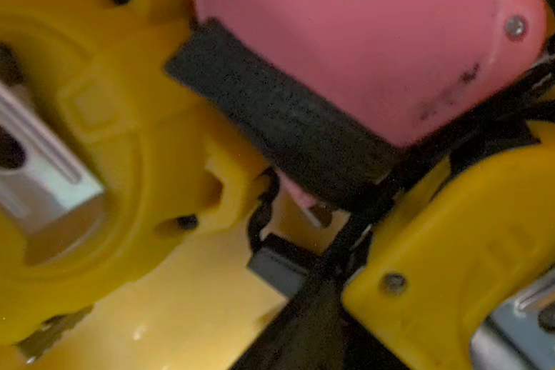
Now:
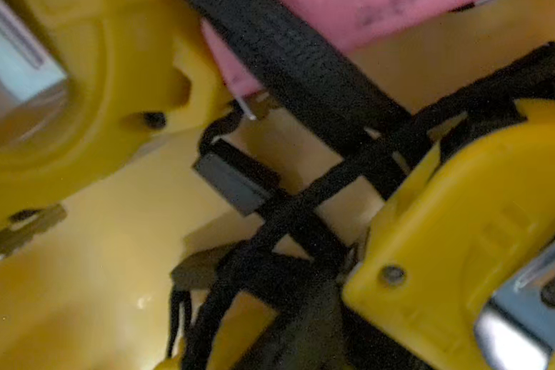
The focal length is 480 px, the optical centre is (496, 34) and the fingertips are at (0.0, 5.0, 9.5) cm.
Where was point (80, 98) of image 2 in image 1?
[117, 209]
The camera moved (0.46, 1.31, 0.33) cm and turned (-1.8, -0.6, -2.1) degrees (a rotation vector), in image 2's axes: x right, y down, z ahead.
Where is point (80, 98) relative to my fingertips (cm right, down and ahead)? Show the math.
Same point in image 1: (117, 209)
Lens distortion: small, but non-square pixels can throw off triangulation
Depth ≈ 8.1 cm
Right of the camera = (x − centre x) × depth ÷ focal length = (80 − 496) × 8.1 ÷ 480 = -7.0 cm
Down from the camera = (y − centre y) × depth ÷ focal length = (98 − 34) × 8.1 ÷ 480 = 1.1 cm
Offset = (right, down, depth) − fingertips = (-7.0, 1.1, 8.1) − (0.0, 5.0, 9.5) = (-7.0, -3.9, -1.4) cm
Would the fingertips close on that exact spot? no
